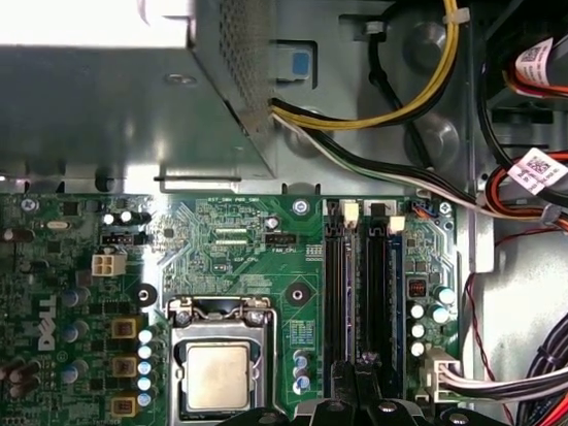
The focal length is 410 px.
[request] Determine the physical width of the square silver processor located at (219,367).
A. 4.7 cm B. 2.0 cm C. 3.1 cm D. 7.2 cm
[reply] C
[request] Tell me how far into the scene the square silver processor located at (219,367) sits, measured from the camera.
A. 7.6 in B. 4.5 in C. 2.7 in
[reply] A
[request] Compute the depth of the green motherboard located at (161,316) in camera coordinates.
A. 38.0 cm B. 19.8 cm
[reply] B
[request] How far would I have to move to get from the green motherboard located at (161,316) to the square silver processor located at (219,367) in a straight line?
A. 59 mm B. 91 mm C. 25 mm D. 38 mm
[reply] D
